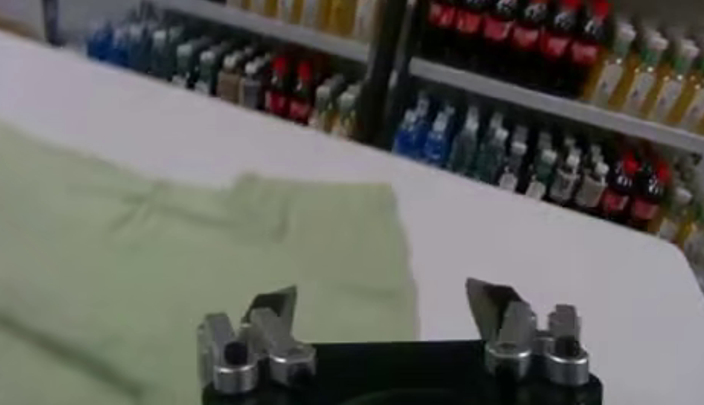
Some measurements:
Query: What is the distance between the camera and the point at (x=598, y=119), in feet? Roughly is fine. Answer in a sentence.
Result: The range from the camera to the point at (x=598, y=119) is 4 feet.
Query: The point at (x=681, y=198) vs the point at (x=171, y=294): is the first one nearer the camera?
Result: no
Query: farther from camera: the point at (x=375, y=328) than the point at (x=366, y=143)?
Result: no
Query: How far apart, point to point, are the point at (x=380, y=119) and the point at (x=375, y=328), in feet? Roughly is fine. Answer in a sentence.
Result: The distance from the point at (x=380, y=119) to the point at (x=375, y=328) is 3 feet.
Query: How much distance separates the camera from the point at (x=400, y=25), in feet? Roughly is fine. Answer in a sentence.
Result: The estimated depth of the point at (x=400, y=25) from the camera is 4 feet.
